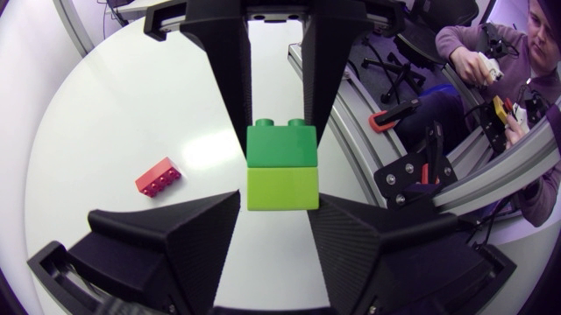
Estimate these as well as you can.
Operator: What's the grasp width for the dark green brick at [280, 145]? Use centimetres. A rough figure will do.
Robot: ~2 cm.
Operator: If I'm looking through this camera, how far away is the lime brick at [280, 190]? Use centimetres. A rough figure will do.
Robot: ~9 cm.
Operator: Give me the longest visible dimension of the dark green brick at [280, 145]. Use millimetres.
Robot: ~31 mm.
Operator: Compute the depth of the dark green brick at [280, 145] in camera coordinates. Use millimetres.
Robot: ~89 mm.
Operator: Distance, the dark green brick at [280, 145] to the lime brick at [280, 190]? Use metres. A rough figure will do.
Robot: ~0.02 m.
